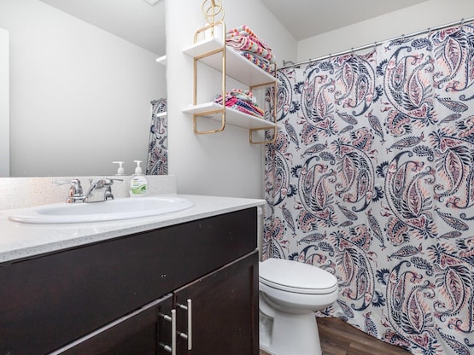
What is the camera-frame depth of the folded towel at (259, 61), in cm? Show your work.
Edge pixels: (242, 51), (274, 71)
Real size parallel to the image plane ≈ 22.5 cm
Apparent size = √((274 − 242)² + (71 − 51)²) = 38 px
Focal length ≈ 260 px
Distance from the camera = focal length × real size ÷ apparent size = 260 × 22.5 ÷ 38 = 153.9 cm
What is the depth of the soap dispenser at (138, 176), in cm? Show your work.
Edge pixels: (138, 160), (138, 196)
Real size parallel to the image plane ≈ 15.5 cm
Apparent size = 196 − 160 = 36 px
Distance from the camera = focal length × real size ÷ apparent size = 260 × 15.5 ÷ 36 = 111.9 cm
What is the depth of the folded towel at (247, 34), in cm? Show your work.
Edge pixels: (226, 36), (271, 49)
Real size parallel to the image plane ≈ 25.4 cm
Apparent size = √((271 − 226)² + (49 − 36)²) = 47 px
Distance from the camera = focal length × real size ÷ apparent size = 260 × 25.4 ÷ 47 = 140.5 cm
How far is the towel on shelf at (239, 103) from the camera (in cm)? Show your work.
Edge pixels: (215, 99), (264, 114)
Real size parallel to the image plane ≈ 28.6 cm
Apparent size = √((264 − 215)² + (114 − 99)²) = 51 px
Distance from the camera = focal length × real size ÷ apparent size = 260 × 28.6 ÷ 51 = 145.8 cm
